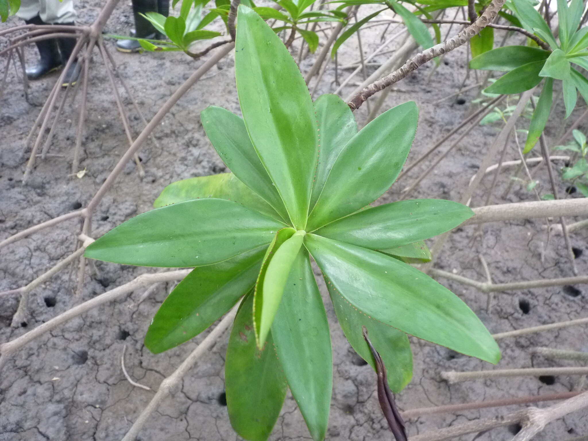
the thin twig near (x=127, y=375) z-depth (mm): 815
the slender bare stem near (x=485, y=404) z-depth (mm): 671
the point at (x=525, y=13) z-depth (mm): 585
